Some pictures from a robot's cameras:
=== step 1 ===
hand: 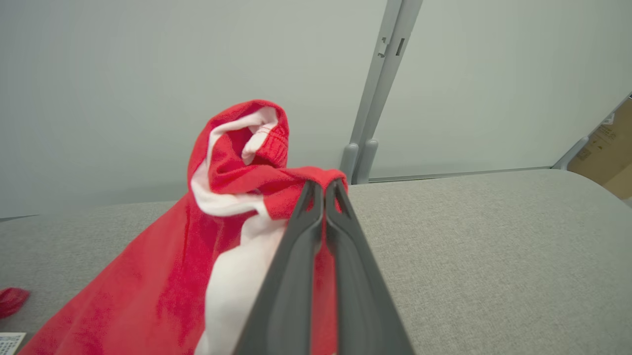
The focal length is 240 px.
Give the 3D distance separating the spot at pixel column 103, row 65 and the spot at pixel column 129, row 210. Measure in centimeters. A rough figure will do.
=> 26 cm
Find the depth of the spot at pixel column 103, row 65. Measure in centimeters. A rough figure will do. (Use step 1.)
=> 37 cm
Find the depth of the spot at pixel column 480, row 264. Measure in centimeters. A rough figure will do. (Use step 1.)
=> 28 cm
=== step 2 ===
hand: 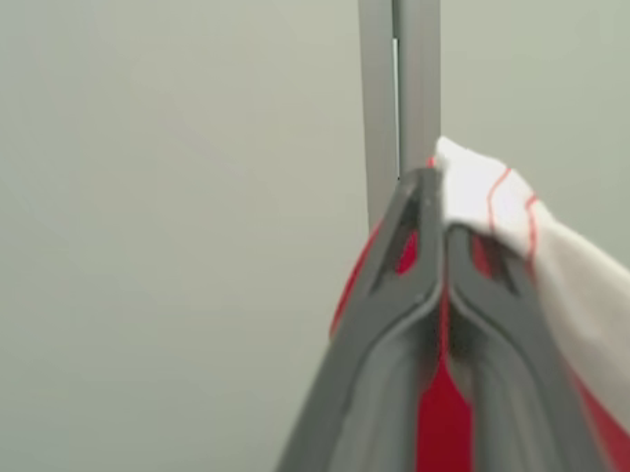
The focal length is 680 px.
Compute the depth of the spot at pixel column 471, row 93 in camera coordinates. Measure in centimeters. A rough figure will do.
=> 58 cm
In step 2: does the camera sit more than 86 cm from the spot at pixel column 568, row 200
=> no
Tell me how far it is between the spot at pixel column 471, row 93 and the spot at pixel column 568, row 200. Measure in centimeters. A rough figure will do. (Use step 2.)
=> 16 cm
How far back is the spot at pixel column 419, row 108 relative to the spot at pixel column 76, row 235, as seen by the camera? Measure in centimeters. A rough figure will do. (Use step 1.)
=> 32 cm
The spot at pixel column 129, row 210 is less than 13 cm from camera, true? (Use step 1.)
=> no
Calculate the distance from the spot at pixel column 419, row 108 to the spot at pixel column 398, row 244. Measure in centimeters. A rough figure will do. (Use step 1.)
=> 39 cm
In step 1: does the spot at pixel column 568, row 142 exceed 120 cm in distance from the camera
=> no
